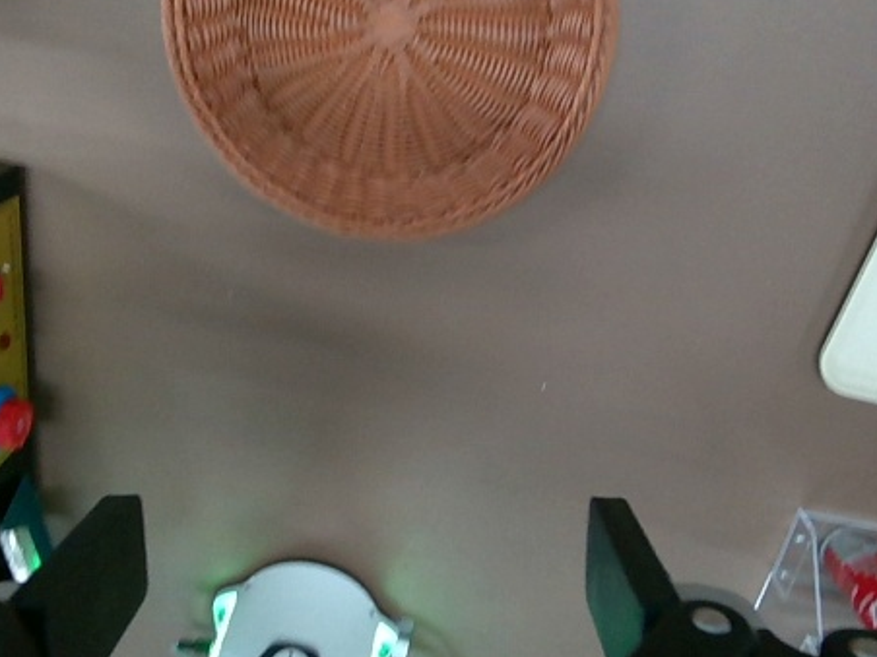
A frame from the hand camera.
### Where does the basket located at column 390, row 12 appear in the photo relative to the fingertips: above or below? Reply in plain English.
In the photo, the basket located at column 390, row 12 is above the fingertips.

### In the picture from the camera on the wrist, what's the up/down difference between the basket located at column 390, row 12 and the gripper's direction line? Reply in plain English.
In the wrist view, the vertical jog that puts the tool tip in line with the basket located at column 390, row 12 is 16.7 cm up.

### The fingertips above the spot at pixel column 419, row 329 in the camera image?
No.

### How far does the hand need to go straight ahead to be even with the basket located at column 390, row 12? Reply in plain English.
The approach-axis offset between the TCP and the basket located at column 390, row 12 is 39.0 cm.

